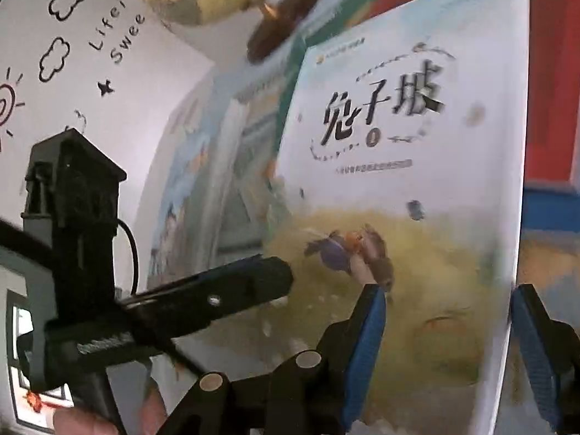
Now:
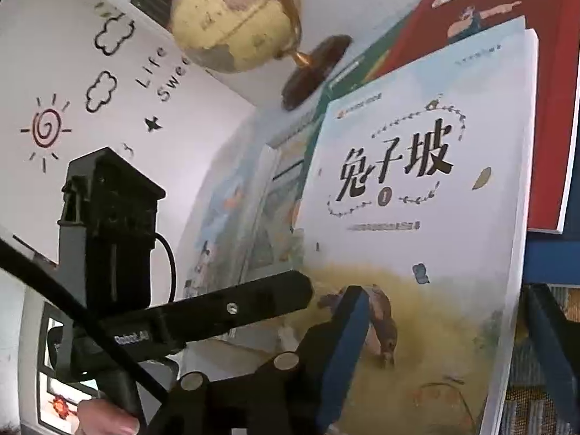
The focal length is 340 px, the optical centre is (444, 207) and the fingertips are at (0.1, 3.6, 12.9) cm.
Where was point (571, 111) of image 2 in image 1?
[578, 73]
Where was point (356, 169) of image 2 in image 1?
[341, 112]
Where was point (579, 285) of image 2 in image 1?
out of view
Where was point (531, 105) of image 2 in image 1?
[523, 52]
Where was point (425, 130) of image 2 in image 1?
[413, 71]
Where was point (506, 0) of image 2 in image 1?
out of view
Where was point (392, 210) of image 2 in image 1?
[381, 150]
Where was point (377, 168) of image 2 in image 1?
[363, 110]
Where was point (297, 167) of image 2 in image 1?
[271, 120]
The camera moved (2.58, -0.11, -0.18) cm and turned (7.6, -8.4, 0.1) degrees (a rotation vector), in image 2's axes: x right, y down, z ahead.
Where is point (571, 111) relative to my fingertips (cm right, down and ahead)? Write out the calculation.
Same point in image 1: (578, 73)
Lens distortion: too large to triangulate
Depth ≈ 12.4 cm
Right of the camera ≈ 5.0 cm
Down from the camera ≈ -3.8 cm
From the fingertips = (right, down, depth) - fingertips = (5.0, -3.8, 12.4) - (0.1, 3.6, 12.9) = (4.9, -7.4, -0.5) cm
Between the fingers? no
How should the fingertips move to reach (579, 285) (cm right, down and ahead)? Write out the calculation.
Same point in image 1: out of view, so can't triangulate
Depth ≈ 10.9 cm
Right of the camera ≈ 4.7 cm
Down from the camera ≈ 2.7 cm
From the fingertips = (right, down, depth) - fingertips = (4.7, 2.7, 10.9) - (0.1, 3.6, 12.9) = (4.6, -0.9, -2.0) cm
Between the fingers? maybe
